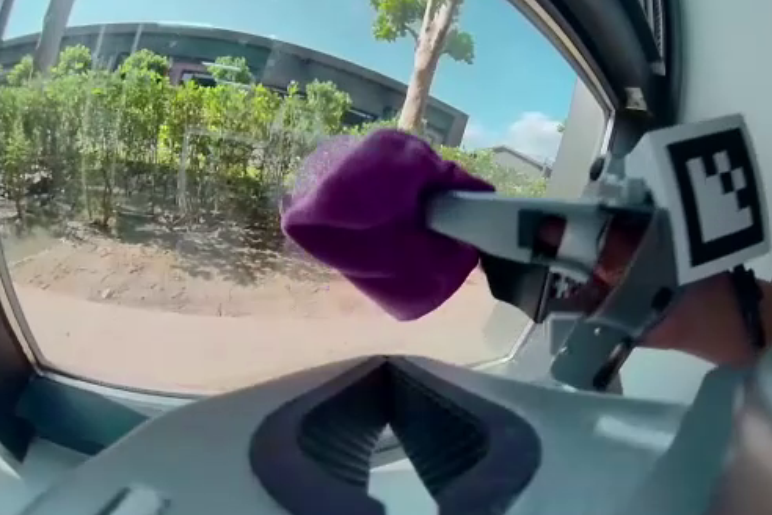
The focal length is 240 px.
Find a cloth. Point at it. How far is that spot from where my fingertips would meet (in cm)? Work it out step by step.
Where the fingertips would meet: at (398, 347), depth ≈ 11.0 cm
Cloth: at (372, 220), depth ≈ 12.9 cm
Ahead = object depth − fingertip depth = 12.9 − 11.0 = 1.9 cm
Right of the fingertips ≈ -1.3 cm
Down from the fingertips ≈ -6.3 cm
Straight-line distance = √(ahead² + right² + down²) = √(1.9² + (-1.3)² + (-6.3)²) = 6.7 cm
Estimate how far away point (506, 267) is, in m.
0.156
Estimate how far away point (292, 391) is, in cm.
7.0
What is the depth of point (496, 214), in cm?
11.3
